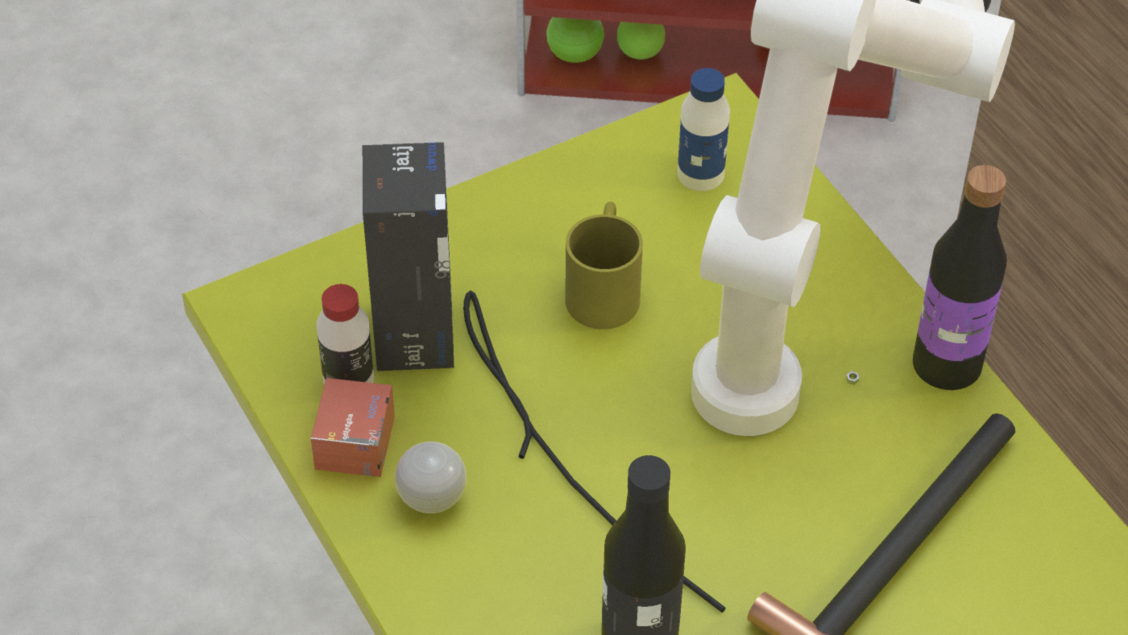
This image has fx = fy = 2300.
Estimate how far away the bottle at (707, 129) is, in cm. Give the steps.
Actual size ≈ 4.2 cm
Edges: (680, 127), (728, 131)
Size in the image = sqrt((728 - 680)^2 + (131 - 127)^2) = 48 px
Depth = focal length * actual size / size in the image = 2300 * 4.2 / 48 = 201.2 cm
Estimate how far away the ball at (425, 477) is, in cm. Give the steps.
Actual size ≈ 5.7 cm
Edges: (395, 477), (466, 477)
Size in the image = 466 - 395 = 71 px
Depth = focal length * actual size / size in the image = 2300 * 5.7 / 71 = 184.6 cm
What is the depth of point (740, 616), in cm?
181.8
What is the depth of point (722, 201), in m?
1.803
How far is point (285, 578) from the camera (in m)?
2.800
